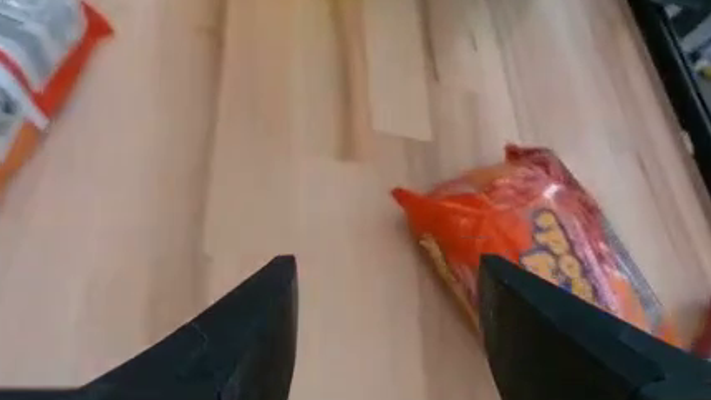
Looking at this photo, what's the depth of pixel 602,181?
Answer:
39cm
Looking at this photo, what's the depth of pixel 226,304?
Answer:
8cm
Looking at this photo, what's the depth of pixel 575,45?
Answer:
46cm
